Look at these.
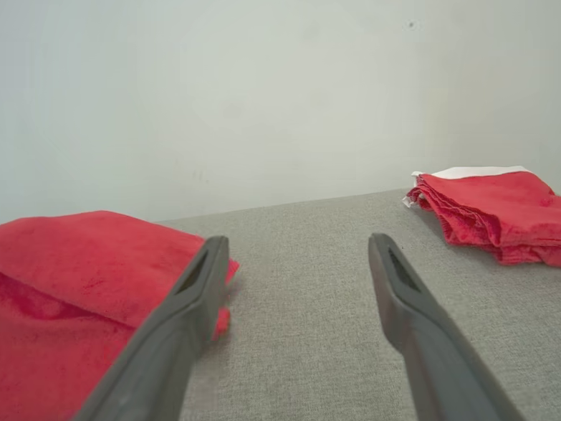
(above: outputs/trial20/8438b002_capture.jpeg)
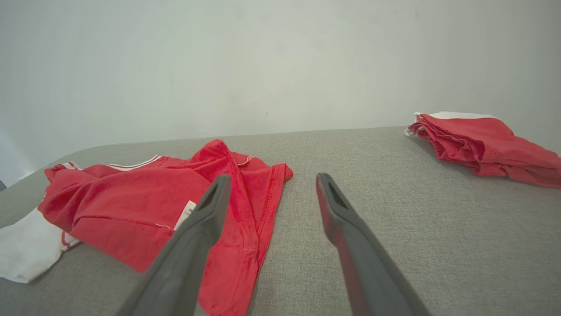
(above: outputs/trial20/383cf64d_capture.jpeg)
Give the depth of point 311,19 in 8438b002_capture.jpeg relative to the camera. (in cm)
54.7 centimetres

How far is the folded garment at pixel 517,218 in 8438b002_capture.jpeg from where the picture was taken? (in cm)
25.7 centimetres

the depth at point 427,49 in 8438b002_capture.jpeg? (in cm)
55.5 centimetres

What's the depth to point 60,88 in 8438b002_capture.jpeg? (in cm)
59.6 centimetres

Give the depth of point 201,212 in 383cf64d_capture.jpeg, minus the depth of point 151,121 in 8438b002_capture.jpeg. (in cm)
-52.7 centimetres

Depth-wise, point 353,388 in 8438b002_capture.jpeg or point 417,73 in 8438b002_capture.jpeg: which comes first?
point 353,388 in 8438b002_capture.jpeg

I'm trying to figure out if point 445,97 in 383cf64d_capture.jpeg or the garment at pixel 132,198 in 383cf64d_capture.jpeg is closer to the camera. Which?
the garment at pixel 132,198 in 383cf64d_capture.jpeg

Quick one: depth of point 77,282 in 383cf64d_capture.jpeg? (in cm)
20.8 centimetres

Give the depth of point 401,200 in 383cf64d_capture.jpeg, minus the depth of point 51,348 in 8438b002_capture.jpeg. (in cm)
3.7 centimetres

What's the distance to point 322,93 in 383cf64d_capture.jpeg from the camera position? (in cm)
58.6 centimetres

